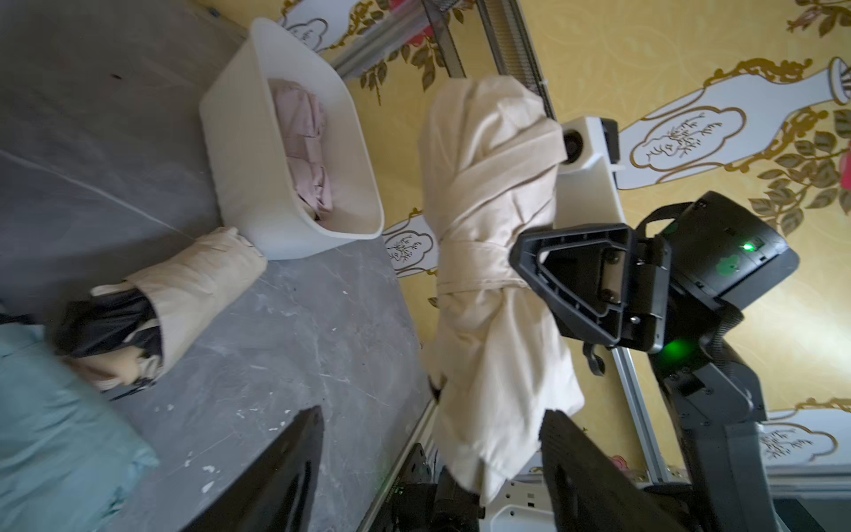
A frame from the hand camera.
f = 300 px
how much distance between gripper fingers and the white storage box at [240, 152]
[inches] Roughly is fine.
14in
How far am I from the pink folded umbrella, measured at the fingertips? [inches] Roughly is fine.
16in
